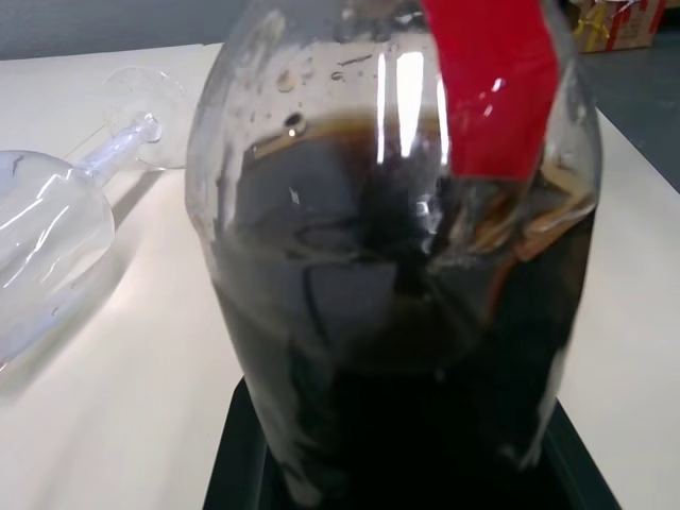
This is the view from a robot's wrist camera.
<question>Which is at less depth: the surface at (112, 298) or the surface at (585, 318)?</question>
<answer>The surface at (585, 318) is closest.</answer>
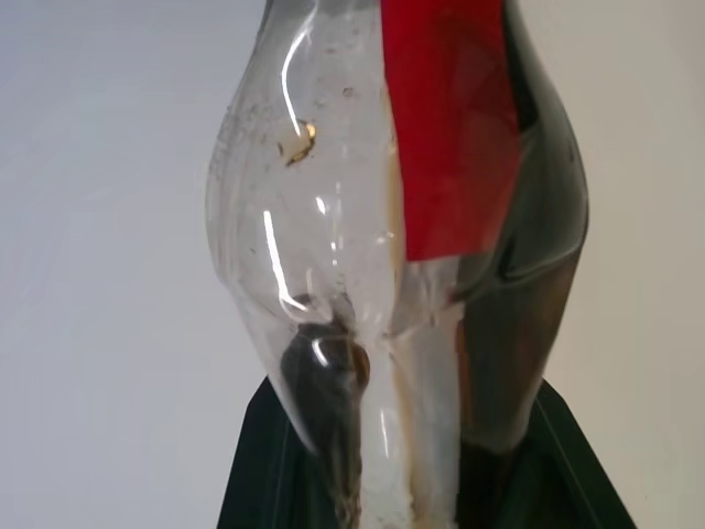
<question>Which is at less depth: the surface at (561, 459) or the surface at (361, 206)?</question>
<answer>The surface at (561, 459) is closest.</answer>
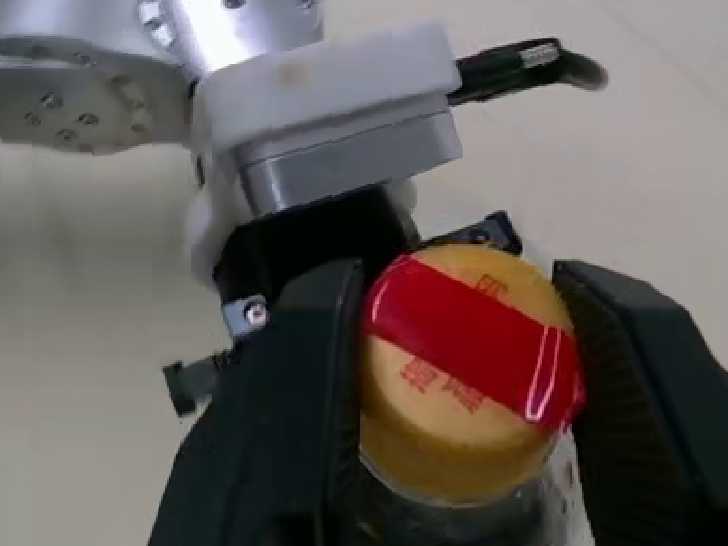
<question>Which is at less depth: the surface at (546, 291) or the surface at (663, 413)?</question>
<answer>The surface at (663, 413) is closest.</answer>
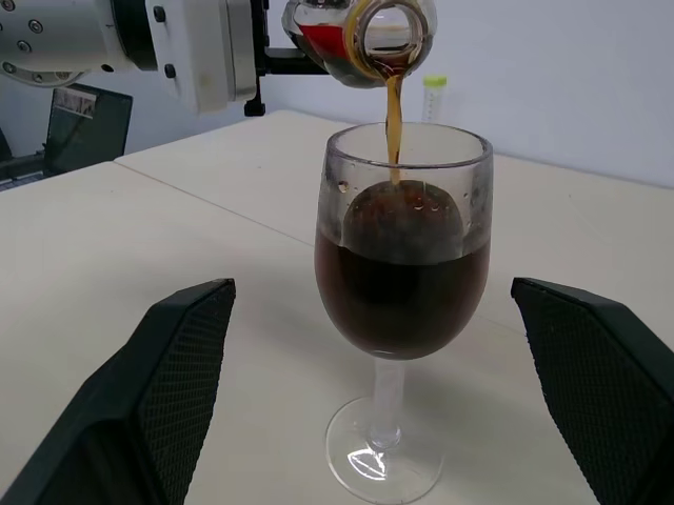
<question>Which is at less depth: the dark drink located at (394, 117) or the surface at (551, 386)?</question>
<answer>The surface at (551, 386) is closest.</answer>
